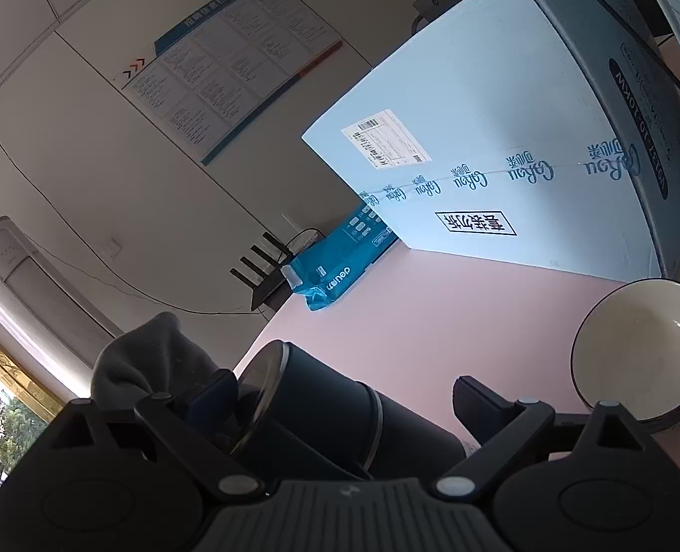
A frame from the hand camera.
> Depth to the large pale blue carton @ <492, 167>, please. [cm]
30.7 cm
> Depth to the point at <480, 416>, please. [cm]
10.3 cm
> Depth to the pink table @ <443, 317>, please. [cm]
45.7 cm
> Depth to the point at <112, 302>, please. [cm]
161.2 cm
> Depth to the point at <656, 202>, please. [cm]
19.2 cm
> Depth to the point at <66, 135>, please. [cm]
144.7 cm
